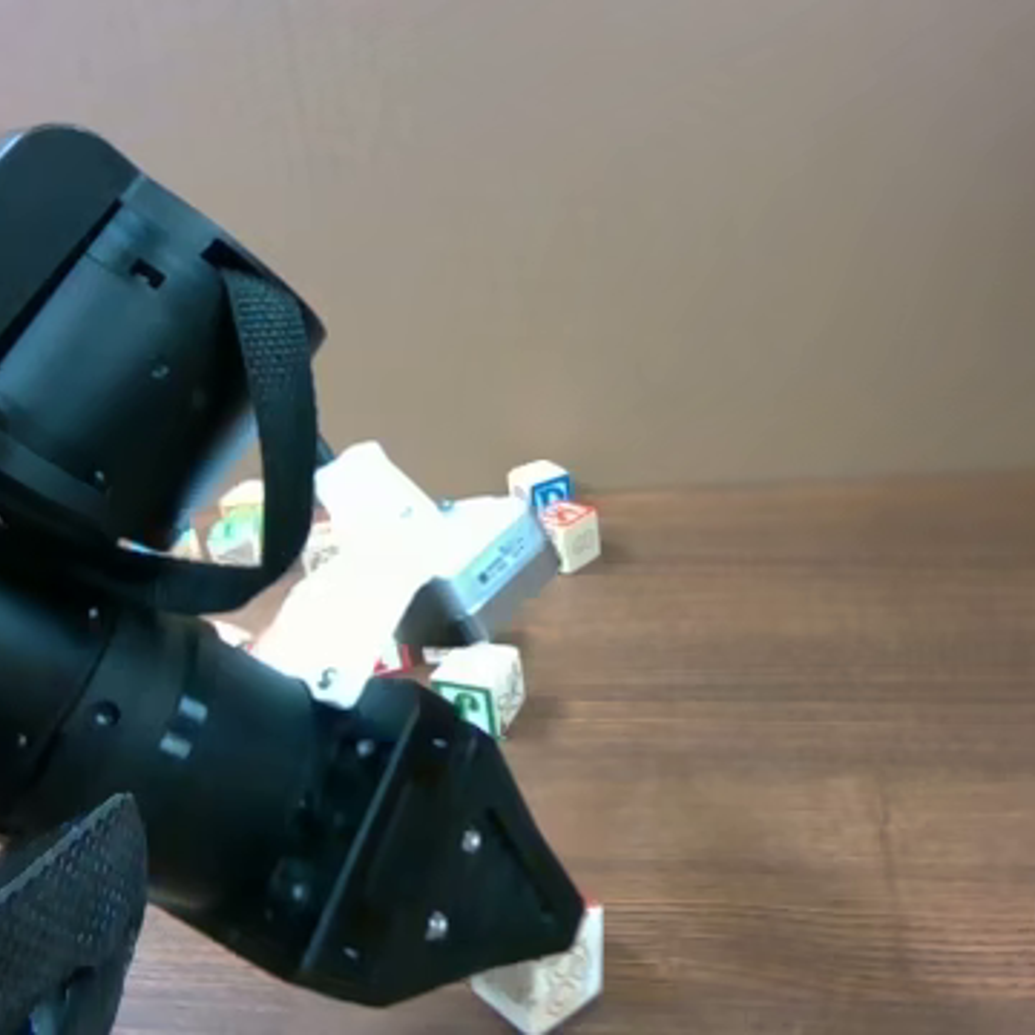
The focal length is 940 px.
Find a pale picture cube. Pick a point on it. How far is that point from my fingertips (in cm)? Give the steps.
Where the fingertips would meet: at (593, 857), depth ≈ 9.5 cm
Pale picture cube: at (478, 679), depth ≈ 40.1 cm
Forward = object depth − fingertip depth = 40.1 − 9.5 = 30.6 cm
Right of the fingertips ≈ -5.0 cm
Down from the fingertips ≈ 3.6 cm
Distance = √(forward² + right² + down²) = √(30.6² + (-5.0)² + 3.6²) = 31.2 cm
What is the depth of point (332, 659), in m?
0.221
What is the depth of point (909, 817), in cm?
34.4
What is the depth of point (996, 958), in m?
0.288
